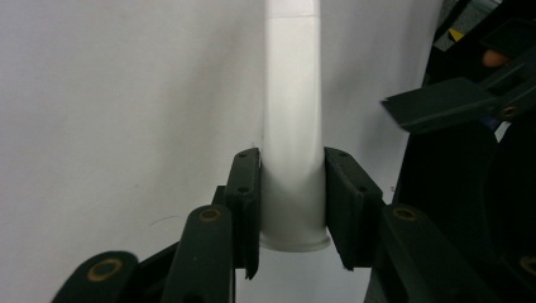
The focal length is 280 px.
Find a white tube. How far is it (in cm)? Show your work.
Location: (292, 177)
Opposite edges: (264, 126), (320, 124)
Apparent span = sqrt((320 - 264)^2 + (126 - 124)^2) = 56 px
True span ≈ 1.7 cm
Distance from the camera = focal length * true span / apparent span = 280 * 1.7 / 56 = 8.5 cm
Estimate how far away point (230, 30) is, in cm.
16.3
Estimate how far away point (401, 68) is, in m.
0.19
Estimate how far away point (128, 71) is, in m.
0.15
